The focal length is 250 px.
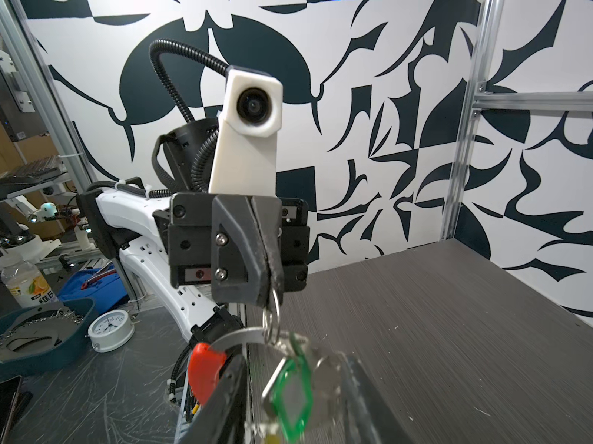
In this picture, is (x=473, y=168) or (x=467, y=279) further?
(x=473, y=168)

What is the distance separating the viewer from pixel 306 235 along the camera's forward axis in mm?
207

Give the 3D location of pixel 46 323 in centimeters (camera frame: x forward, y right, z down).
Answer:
(59.9, -60.9, 23.2)

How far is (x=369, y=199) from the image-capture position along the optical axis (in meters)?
0.791

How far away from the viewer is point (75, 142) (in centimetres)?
54.5

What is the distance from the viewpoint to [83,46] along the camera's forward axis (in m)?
0.496

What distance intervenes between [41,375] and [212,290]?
0.682 meters

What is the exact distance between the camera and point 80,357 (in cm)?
56.3

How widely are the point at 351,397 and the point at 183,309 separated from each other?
0.428m

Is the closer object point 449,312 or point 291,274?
point 291,274

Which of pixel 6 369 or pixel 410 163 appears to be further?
pixel 410 163

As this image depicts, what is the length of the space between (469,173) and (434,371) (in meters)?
0.588

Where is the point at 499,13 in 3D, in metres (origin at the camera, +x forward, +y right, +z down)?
(0.627, 0.503, -0.483)

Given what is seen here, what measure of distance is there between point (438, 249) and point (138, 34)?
0.938m

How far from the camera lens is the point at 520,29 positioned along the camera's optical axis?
1.944 ft

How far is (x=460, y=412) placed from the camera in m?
0.411

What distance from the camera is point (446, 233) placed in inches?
35.00
